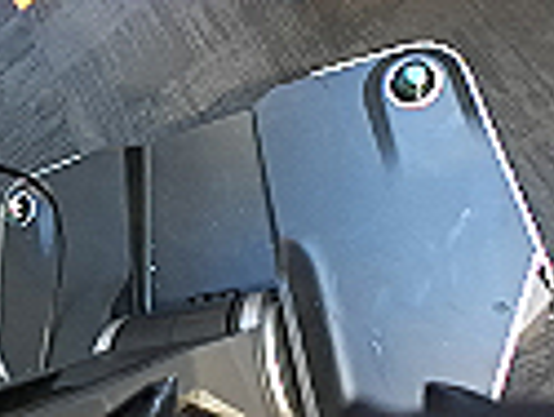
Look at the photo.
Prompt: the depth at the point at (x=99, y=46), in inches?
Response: Around 34.7 in

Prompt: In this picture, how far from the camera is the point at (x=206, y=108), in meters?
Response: Around 0.794 m

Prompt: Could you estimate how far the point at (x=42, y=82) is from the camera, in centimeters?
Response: Around 91.2 cm

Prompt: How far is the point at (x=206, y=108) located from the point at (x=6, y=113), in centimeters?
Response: Around 56.4 cm

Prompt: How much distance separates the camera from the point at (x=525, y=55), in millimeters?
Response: Around 662 mm

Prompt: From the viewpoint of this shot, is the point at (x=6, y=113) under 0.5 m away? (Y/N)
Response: N

